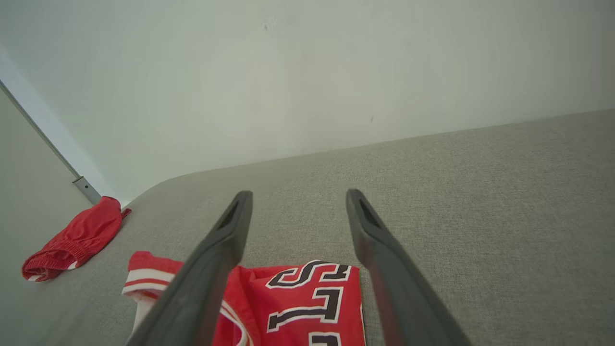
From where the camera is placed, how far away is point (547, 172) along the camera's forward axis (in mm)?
206

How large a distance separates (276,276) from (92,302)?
0.799 feet

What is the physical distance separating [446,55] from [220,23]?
414mm

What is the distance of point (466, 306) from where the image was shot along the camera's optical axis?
5.70 inches

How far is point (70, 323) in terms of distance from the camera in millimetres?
242

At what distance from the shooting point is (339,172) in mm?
306

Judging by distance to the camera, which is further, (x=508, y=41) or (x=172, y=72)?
(x=172, y=72)

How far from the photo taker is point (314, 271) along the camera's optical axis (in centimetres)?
18.7

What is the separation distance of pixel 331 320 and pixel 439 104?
408 mm

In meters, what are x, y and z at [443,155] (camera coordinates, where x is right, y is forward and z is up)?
(0.161, 0.275, 0.018)

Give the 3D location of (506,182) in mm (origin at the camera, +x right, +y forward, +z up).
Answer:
(184, 211, -11)

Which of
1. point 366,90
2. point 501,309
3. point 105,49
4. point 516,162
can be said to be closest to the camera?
point 501,309

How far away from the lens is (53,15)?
53.8 cm

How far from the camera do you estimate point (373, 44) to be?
39.9 centimetres

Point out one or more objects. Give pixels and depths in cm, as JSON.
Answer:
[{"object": "garment", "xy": [308, 298], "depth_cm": 16.7}]

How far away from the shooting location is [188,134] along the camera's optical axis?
2.020ft

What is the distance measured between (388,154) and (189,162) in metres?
0.567

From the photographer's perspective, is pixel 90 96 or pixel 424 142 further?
pixel 90 96
